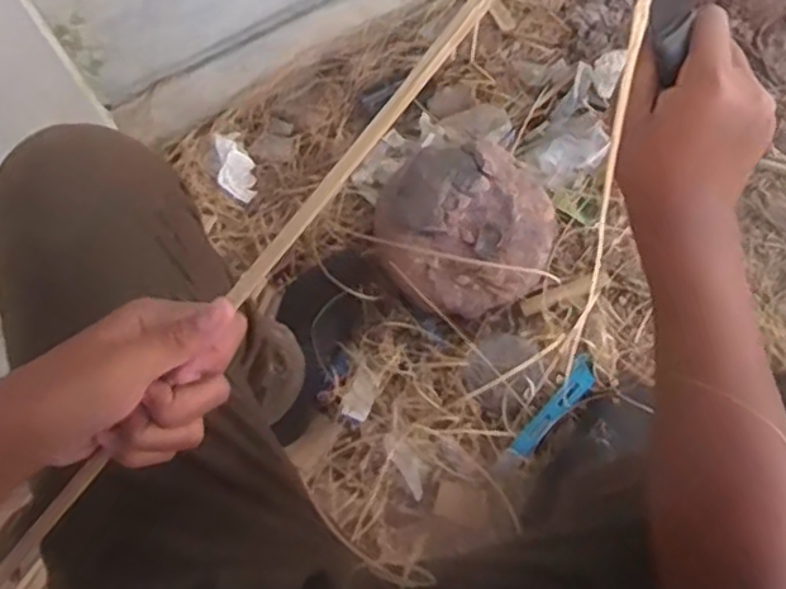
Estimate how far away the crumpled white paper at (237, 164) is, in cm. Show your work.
Endpoints: (232, 137), (238, 200)
Physical span: about 8.9 cm
Span in pixels = sqrt((238 - 232)^2 + (200 - 137)^2) = 63 px
Focal length: about 760 px
Depth = focal length * physical span / span in pixels = 760 * 8.9 / 63 = 107.4 cm
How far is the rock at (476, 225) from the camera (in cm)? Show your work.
Endpoints: (373, 229), (556, 229)
Physical span: about 22.9 cm
Span in pixels = 556 - 373 = 183 px
Depth = focal length * physical span / span in pixels = 760 * 22.9 / 183 = 95.1 cm
